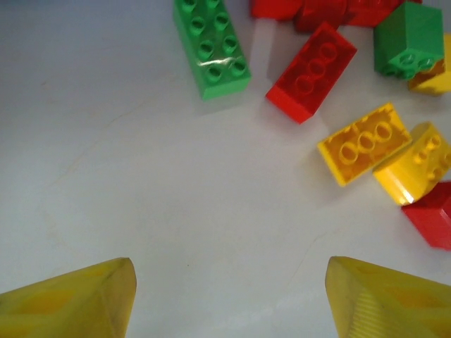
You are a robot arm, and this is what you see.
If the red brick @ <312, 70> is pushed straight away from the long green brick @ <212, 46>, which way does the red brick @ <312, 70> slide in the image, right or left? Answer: right
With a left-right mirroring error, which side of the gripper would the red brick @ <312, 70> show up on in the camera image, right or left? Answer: left
